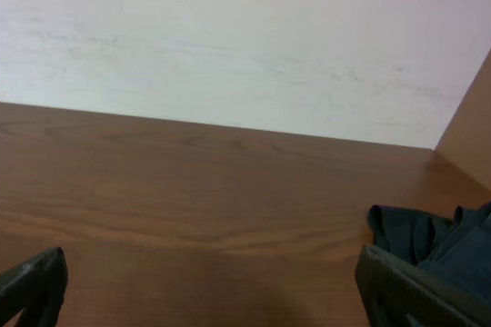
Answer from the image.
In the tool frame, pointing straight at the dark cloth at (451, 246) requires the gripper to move down.
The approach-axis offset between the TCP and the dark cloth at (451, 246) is 18 cm.
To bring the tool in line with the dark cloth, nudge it right.
